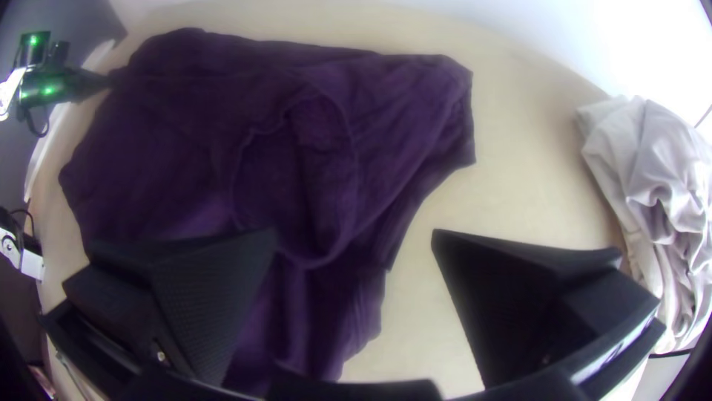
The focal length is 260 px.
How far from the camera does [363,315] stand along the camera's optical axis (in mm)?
143

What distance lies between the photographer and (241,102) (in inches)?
8.13

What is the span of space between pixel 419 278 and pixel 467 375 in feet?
0.29

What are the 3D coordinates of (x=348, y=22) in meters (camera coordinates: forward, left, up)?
(0.289, 0.011, 0.190)

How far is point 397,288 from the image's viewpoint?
0.514 feet

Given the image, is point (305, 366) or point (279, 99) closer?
point (305, 366)

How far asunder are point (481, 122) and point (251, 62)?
238mm

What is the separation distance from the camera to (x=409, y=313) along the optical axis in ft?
0.49

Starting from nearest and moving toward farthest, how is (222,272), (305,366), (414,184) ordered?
(222,272), (305,366), (414,184)

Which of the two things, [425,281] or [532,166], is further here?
[532,166]

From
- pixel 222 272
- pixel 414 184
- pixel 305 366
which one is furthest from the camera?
pixel 414 184

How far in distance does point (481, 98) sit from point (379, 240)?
171 millimetres

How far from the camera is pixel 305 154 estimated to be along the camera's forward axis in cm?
18.0

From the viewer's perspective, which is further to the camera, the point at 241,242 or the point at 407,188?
the point at 407,188

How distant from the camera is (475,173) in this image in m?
0.19

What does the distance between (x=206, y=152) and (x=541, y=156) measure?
0.30 m

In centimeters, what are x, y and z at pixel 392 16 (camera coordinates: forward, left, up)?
(29.3, -4.8, 20.4)

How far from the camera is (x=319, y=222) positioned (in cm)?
15.6

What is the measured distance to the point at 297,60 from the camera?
0.790 feet

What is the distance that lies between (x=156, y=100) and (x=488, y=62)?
0.40 m

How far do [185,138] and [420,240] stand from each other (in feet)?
0.75

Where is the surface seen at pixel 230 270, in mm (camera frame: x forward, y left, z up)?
(71, 41, -33)

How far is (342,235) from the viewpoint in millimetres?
154
